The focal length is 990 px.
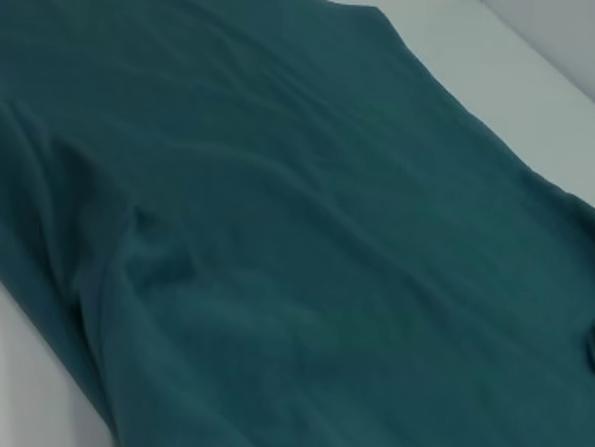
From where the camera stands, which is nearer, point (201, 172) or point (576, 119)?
point (201, 172)

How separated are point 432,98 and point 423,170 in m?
0.16

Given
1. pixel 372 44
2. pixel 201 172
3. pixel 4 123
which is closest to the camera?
pixel 4 123

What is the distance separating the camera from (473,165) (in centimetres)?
67.3

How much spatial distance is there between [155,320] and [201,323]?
2.5 cm

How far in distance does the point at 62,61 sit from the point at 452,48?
56.4 cm

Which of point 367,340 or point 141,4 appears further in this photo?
point 141,4

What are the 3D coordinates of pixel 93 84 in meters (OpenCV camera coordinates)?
(-0.093, -0.063, 0.462)

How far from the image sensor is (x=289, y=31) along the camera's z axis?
2.295ft

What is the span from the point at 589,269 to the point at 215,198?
0.28 m

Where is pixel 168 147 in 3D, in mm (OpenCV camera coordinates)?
(-57, -34, 448)

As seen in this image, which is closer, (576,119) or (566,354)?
(566,354)

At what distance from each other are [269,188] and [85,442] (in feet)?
0.70

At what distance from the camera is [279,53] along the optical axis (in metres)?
0.65

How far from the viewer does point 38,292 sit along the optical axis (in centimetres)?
31.2

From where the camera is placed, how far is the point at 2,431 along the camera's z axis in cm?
26.2

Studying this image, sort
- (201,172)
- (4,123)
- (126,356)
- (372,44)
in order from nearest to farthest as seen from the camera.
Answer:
1. (126,356)
2. (4,123)
3. (201,172)
4. (372,44)

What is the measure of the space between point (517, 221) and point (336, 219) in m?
0.19

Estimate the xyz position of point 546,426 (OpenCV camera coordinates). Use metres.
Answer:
(0.104, 0.085, 0.411)

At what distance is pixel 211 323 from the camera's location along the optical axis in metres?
0.34

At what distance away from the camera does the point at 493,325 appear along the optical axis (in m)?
0.47

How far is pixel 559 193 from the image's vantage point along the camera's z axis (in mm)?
681

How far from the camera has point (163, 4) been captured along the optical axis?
2.002 ft
